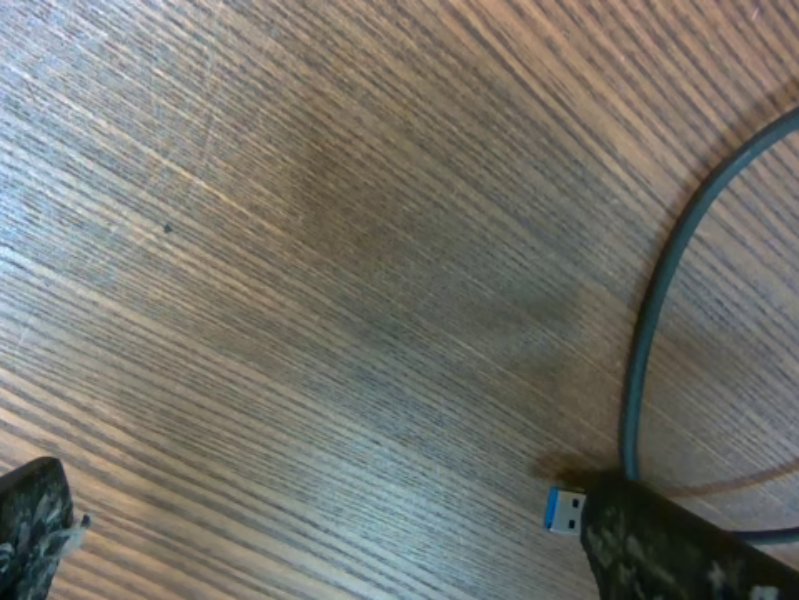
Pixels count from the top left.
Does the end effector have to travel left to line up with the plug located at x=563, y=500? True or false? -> False
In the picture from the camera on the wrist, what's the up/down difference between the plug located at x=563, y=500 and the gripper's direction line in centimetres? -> 5.4 down
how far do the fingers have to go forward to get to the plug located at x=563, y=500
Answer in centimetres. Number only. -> 5.0
